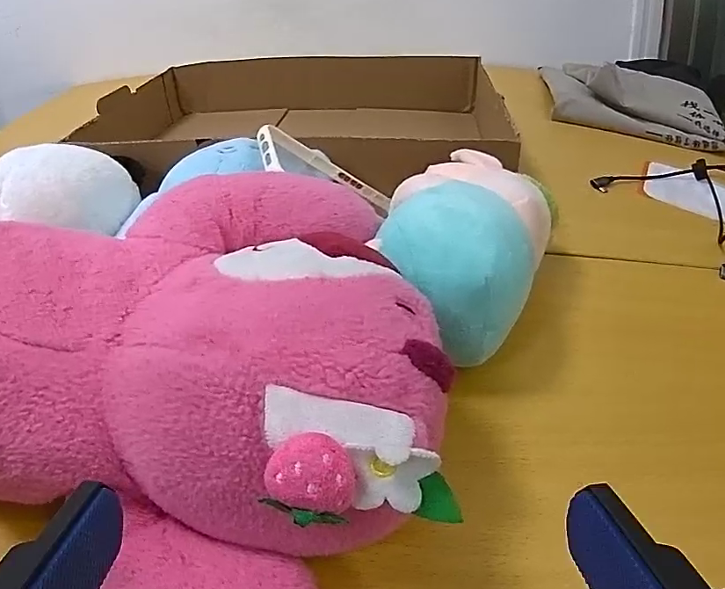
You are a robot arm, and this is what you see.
Question: I need to know which of the spot at (264, 134) and the shallow cardboard box at (335, 90) is farther from the camera.
Answer: the shallow cardboard box at (335, 90)

Question: how far away is the wooden table at (617, 390) from the camera in this shot
Answer: 0.31 m

Question: Looking at this photo, what's the depth of the folded grey cloth bag?
Answer: 0.73 m

